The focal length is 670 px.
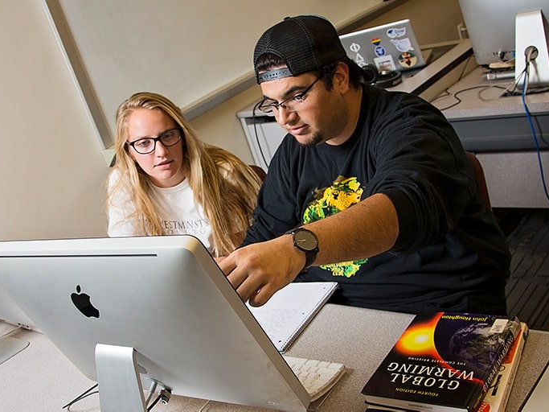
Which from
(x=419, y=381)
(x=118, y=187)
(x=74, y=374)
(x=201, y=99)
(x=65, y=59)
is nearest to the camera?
(x=419, y=381)

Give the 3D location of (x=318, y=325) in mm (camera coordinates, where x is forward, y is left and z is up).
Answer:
(1405, -93, -251)

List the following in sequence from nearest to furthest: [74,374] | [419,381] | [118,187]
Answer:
[419,381], [74,374], [118,187]

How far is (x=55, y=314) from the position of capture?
107 centimetres

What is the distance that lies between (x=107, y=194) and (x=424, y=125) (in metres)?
1.18

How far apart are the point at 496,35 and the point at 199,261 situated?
7.33 ft

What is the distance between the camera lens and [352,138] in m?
1.54

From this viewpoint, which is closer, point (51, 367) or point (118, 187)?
point (51, 367)

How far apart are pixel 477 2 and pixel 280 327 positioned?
1765mm

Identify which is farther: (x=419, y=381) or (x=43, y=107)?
(x=43, y=107)

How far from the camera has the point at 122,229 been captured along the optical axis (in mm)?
2092

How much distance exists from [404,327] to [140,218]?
1.06 metres

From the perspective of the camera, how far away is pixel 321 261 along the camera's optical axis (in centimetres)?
105

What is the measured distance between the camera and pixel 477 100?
8.92ft

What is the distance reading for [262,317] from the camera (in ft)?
4.84

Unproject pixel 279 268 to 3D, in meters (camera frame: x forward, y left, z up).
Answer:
(0.97, -0.01, -0.09)

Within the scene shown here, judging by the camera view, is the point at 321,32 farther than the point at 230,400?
Yes

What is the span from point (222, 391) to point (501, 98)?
200 cm

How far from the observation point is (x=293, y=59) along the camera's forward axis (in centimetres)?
148

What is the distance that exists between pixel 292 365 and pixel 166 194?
1045 mm

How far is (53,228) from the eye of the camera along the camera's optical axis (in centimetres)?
249

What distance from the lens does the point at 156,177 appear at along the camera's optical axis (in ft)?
6.81

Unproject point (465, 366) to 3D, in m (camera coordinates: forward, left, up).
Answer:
(1.03, -0.30, -0.25)
